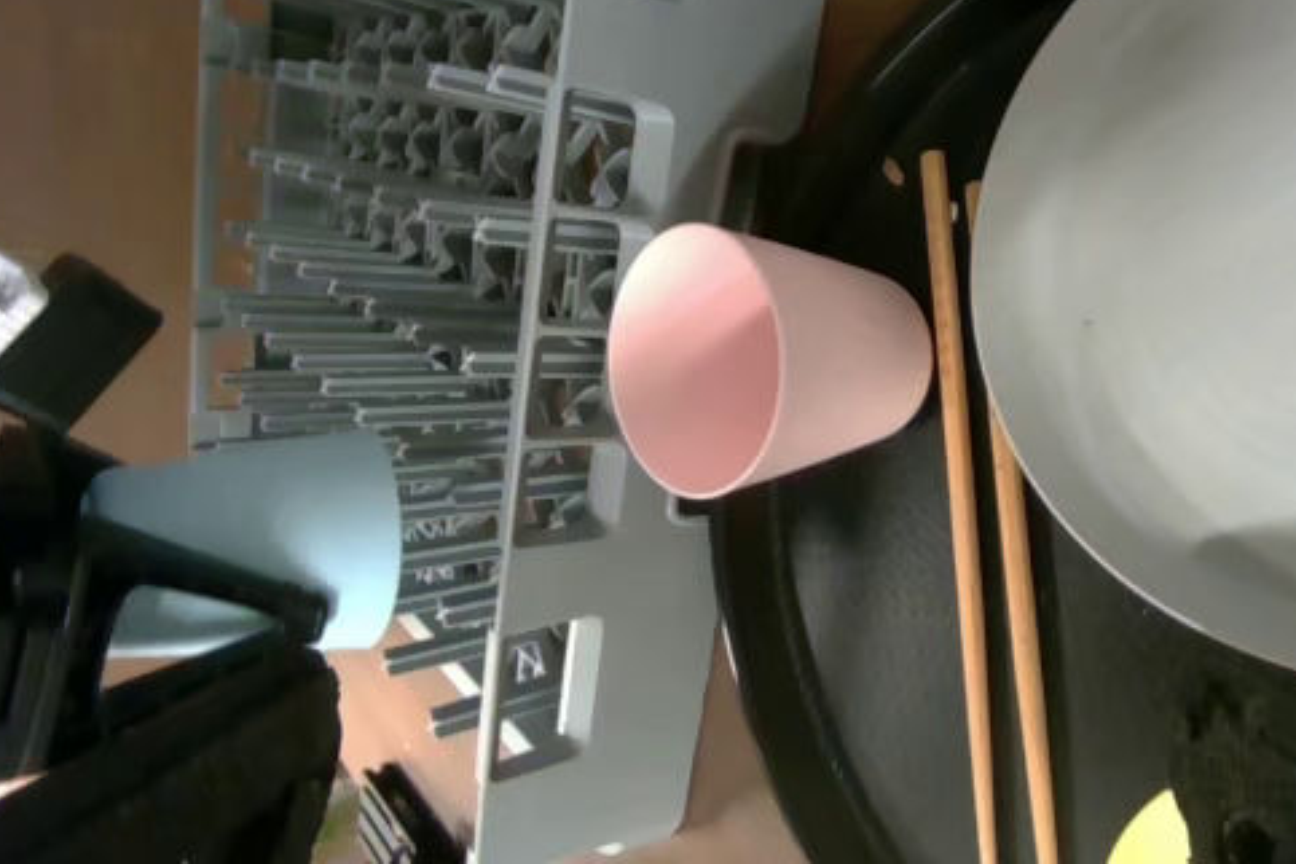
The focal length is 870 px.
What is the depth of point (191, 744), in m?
0.07
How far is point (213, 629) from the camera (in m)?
0.24
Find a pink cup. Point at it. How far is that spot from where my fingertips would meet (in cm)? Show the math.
Where the fingertips would meet: at (747, 698), depth ≈ 9.5 cm
Pink cup: at (723, 339), depth ≈ 28.2 cm
Ahead = object depth - fingertip depth = 28.2 - 9.5 = 18.7 cm
Right of the fingertips ≈ -0.8 cm
Down from the fingertips ≈ -4.8 cm
Straight-line distance = √(ahead² + right² + down²) = √(18.7² + (-0.8)² + (-4.8)²) = 19.3 cm
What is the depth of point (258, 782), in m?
0.08
